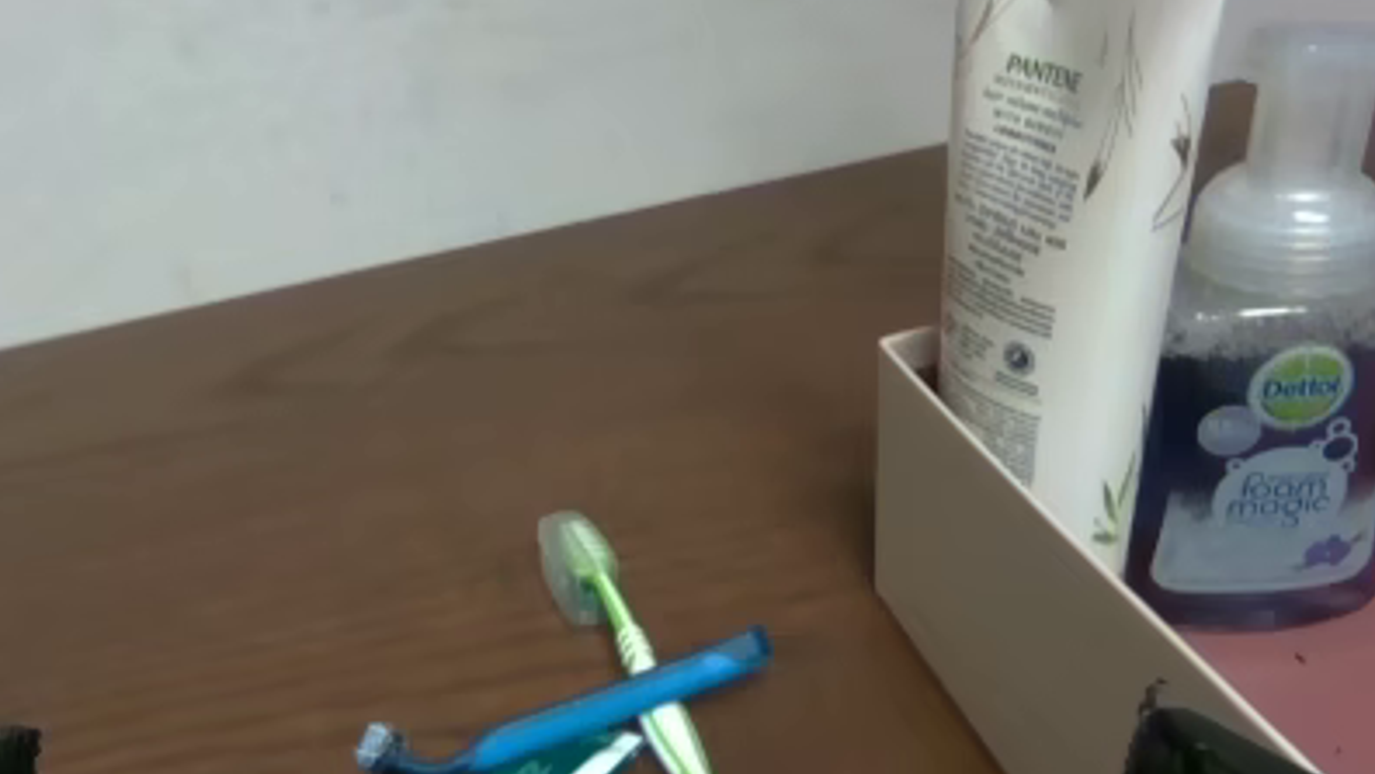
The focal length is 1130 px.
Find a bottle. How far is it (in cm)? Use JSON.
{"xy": [1310, 321], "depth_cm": 27.3}
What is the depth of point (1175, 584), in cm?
31.5
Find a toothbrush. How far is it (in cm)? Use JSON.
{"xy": [609, 706], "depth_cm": 31.3}
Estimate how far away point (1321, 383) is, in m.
0.279
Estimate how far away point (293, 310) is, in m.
0.593
